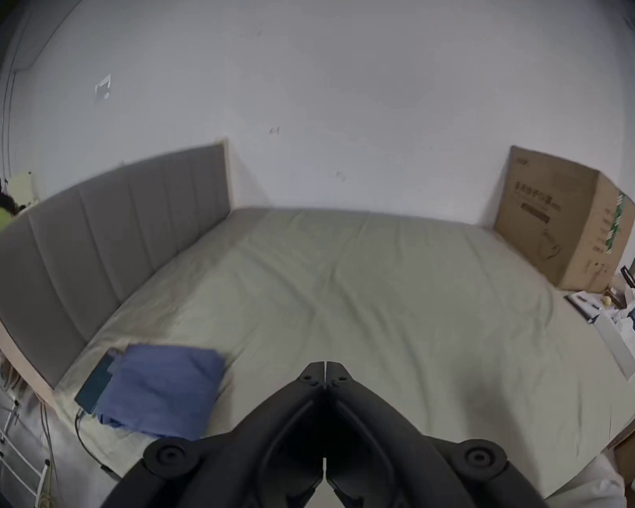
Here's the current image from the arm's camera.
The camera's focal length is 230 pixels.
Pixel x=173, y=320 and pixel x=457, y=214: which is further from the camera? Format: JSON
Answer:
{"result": "pixel x=457, y=214"}
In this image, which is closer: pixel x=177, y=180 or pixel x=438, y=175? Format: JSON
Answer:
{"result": "pixel x=177, y=180"}
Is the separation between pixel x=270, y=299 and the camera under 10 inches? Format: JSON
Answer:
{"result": false}
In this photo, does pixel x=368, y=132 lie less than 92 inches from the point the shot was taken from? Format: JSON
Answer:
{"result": true}
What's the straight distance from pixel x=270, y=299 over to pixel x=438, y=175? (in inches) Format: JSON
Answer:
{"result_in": 39.7}
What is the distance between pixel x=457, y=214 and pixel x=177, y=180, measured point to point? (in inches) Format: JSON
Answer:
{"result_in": 52.3}
